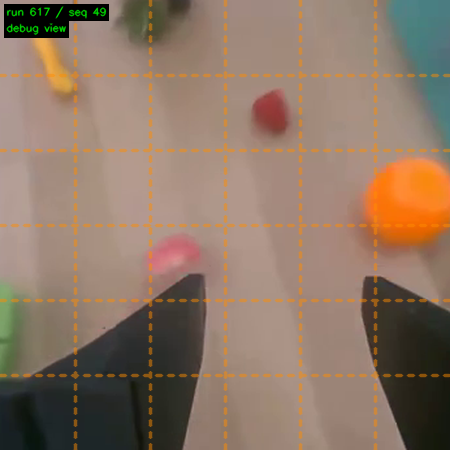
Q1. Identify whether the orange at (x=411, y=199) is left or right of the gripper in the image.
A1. right

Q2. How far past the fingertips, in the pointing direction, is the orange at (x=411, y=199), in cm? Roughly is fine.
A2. 13

